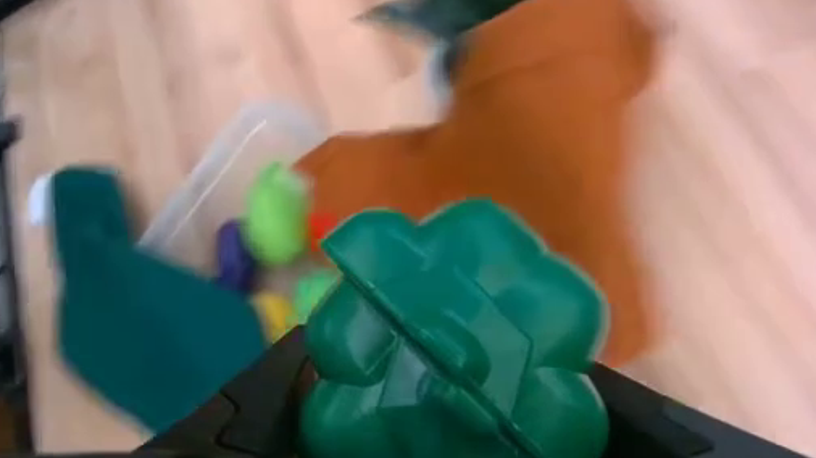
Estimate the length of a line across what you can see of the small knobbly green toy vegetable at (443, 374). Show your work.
Real size: about 3.7 cm
Edges: (318, 374), (584, 374)
Size in pixels = 584 - 318 = 266 px
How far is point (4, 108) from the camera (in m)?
0.58
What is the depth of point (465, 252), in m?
0.07
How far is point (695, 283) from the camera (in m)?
0.33
